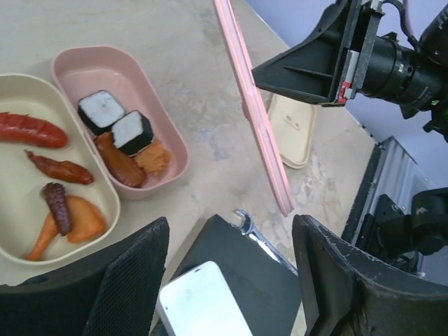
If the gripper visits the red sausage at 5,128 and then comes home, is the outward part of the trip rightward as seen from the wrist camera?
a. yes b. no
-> b.
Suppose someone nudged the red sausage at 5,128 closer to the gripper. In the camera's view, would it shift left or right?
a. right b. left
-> a.
